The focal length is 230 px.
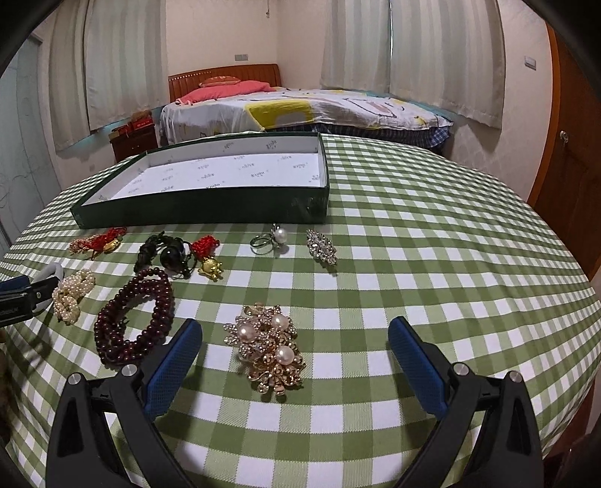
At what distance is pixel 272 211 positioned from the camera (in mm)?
191

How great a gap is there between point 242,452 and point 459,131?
1.837 m

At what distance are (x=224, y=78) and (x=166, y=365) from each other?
8.392ft

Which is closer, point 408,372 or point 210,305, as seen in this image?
point 408,372

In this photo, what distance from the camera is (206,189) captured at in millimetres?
177

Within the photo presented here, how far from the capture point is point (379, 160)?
0.340 m

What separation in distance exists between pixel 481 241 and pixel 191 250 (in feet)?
0.913

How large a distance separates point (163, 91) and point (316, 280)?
2628mm

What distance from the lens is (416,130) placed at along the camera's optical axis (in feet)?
3.153

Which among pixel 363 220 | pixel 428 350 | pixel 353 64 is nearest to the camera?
pixel 428 350

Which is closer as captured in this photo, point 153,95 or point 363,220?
point 363,220

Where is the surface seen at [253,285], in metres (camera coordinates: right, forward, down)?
(-0.026, 0.150, 0.018)

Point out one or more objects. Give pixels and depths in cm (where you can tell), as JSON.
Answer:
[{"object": "dark red bead bracelet", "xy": [131, 315]}, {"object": "gold pearl brooch", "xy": [269, 351], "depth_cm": 10.3}]

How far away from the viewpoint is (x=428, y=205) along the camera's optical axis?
9.01 inches

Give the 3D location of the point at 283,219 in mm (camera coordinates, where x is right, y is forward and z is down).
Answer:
(-8, 197, -33)

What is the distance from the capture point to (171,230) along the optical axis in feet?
0.655

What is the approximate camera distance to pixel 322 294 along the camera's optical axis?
0.143 meters

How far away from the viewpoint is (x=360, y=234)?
0.188 metres
